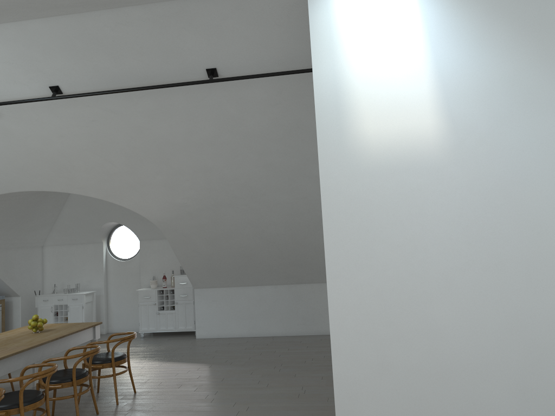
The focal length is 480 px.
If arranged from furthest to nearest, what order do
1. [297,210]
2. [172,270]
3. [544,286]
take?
1. [172,270]
2. [297,210]
3. [544,286]

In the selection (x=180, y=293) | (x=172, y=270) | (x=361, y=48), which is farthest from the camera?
(x=172, y=270)

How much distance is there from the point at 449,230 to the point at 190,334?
6.97 m

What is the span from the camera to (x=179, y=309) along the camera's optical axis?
30.1 feet

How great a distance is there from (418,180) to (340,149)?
62 centimetres

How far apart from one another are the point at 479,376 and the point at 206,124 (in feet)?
13.3

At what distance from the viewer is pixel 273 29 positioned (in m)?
4.93

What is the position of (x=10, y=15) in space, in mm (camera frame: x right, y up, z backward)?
(-2455, 1634, -4418)

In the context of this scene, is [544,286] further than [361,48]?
No

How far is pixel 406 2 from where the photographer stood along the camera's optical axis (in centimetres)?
368

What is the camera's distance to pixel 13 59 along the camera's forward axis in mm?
5336

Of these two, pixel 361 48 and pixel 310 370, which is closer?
pixel 361 48

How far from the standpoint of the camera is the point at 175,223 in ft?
24.5

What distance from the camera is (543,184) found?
3.42m

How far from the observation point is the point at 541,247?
11.1ft

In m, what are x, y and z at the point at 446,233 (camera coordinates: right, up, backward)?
(1.23, -0.29, -3.49)

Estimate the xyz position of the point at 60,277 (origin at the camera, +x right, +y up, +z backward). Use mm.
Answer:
(-4571, -1775, -10143)

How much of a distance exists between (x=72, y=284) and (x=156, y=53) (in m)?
6.68

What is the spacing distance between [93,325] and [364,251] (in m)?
4.06

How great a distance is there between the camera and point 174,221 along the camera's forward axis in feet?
24.4

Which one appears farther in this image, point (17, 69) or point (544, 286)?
point (17, 69)

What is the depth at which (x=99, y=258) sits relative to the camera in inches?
396

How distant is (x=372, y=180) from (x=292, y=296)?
17.9 feet
